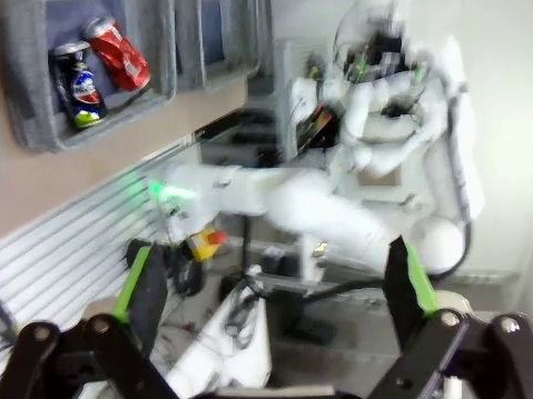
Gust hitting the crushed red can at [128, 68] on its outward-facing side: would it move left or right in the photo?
Right.
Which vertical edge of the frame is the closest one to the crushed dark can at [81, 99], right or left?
Left.
